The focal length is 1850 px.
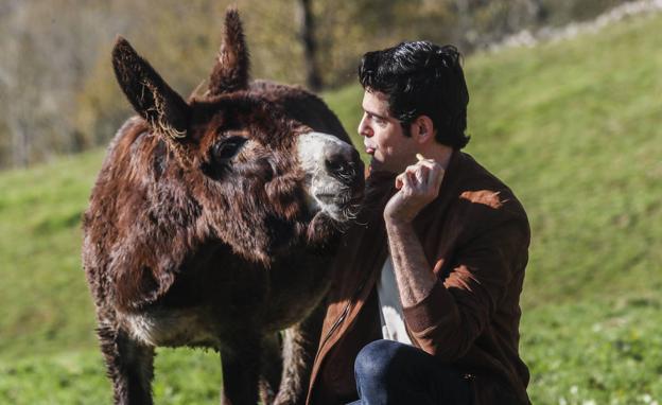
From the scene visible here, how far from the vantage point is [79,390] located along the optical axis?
1597cm

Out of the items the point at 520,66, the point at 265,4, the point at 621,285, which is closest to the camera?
the point at 621,285

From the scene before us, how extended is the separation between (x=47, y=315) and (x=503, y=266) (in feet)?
80.9

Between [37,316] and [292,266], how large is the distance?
21.9m

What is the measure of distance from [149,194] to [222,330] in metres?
0.78

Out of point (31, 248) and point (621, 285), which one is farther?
point (31, 248)

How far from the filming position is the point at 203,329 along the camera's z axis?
8617mm

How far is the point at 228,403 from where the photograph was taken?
893 cm

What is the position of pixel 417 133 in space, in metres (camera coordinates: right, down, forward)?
(0.32, -0.26, 6.80)

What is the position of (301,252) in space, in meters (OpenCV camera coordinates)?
(-0.14, 0.24, 8.92)

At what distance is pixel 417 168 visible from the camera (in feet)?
20.7

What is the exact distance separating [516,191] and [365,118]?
85.9 ft

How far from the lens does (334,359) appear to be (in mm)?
7332

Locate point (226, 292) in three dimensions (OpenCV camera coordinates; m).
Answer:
(-0.48, 0.41, 8.48)

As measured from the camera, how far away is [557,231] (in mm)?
29203

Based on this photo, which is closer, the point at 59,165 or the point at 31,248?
the point at 31,248

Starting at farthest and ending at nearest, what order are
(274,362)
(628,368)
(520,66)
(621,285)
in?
(520,66), (621,285), (628,368), (274,362)

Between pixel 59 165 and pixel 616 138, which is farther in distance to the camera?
pixel 59 165

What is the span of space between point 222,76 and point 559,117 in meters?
29.4

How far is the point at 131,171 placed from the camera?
8648 millimetres

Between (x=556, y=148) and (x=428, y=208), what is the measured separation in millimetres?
29216

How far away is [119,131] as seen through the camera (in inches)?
392

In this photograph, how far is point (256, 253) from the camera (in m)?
7.89
